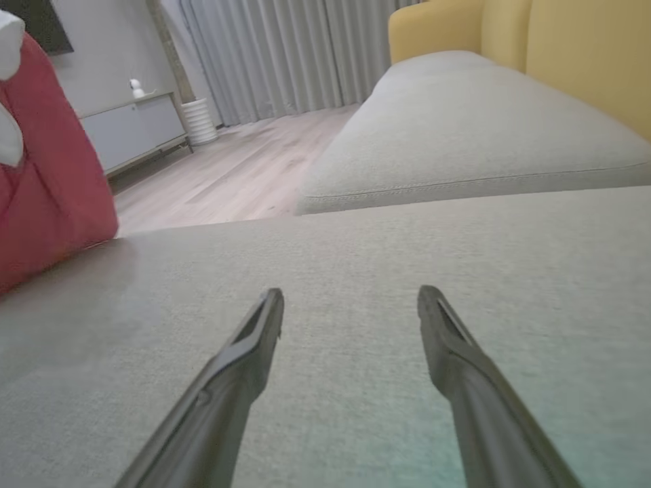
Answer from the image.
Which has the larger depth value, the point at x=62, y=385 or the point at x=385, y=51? point at x=385, y=51
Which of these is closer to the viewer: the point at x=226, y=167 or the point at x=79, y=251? point at x=79, y=251
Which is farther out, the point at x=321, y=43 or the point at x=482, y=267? point at x=321, y=43
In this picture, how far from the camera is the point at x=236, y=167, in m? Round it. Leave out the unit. 2.2
